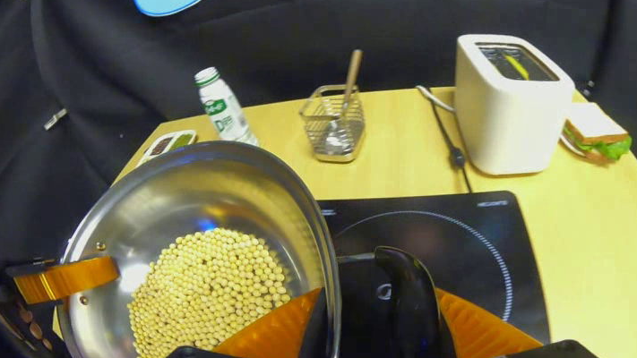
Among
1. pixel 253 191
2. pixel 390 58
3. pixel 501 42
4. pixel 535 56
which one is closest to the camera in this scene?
pixel 253 191

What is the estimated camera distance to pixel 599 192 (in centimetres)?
27.2

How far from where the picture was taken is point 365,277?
184 millimetres

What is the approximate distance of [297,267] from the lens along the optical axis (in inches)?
7.86

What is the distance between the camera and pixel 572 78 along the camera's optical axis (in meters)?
0.59

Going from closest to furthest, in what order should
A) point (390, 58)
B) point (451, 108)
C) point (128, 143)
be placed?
1. point (451, 108)
2. point (390, 58)
3. point (128, 143)

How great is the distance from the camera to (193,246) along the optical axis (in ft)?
0.80

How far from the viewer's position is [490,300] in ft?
0.70

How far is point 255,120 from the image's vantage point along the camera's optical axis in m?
0.67

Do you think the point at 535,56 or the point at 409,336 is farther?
the point at 535,56

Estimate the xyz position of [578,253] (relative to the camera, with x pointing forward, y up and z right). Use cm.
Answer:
(23.5, -11.4, 31.2)

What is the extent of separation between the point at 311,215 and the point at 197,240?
15.5 cm

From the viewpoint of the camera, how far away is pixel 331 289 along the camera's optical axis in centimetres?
11.8

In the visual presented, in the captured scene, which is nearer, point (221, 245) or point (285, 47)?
point (221, 245)

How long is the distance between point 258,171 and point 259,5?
62.8 centimetres

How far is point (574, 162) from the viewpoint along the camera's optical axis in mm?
326

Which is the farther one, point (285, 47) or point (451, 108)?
point (285, 47)

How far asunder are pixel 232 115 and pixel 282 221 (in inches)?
13.95

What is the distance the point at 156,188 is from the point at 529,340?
288 mm

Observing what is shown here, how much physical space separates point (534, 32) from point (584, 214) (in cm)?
61.5

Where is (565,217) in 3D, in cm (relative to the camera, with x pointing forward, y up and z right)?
(27.6, -6.5, 32.5)

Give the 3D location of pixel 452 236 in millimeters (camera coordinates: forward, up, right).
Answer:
(277, -72, 141)

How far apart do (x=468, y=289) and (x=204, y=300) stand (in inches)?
9.37
